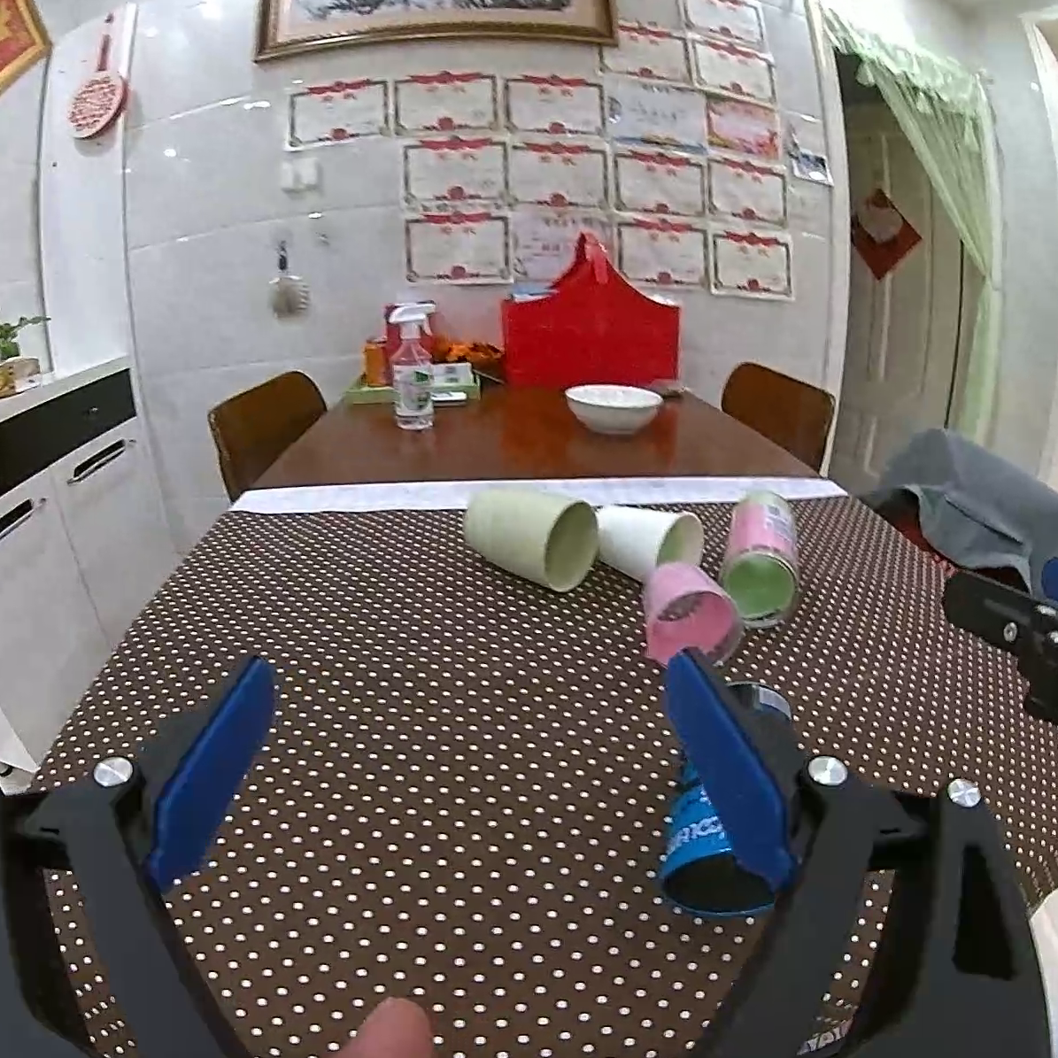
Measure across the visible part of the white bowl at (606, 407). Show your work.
Real span ≈ 14.9 cm
Edge pixels: (570, 405), (656, 414)
Span in the image = √((656 - 570)² + (414 - 405)²) = 86 px
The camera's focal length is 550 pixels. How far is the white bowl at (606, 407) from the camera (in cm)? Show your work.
Depth = focal length × real span / span in the image = 550 × 14.9 / 86 = 95.3 cm
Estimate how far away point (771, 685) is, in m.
0.34
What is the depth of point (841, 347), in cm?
136.1
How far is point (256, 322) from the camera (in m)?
1.37
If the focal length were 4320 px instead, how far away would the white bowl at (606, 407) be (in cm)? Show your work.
Depth = focal length × real span / span in the image = 4320 × 14.9 / 86 = 748.5 cm
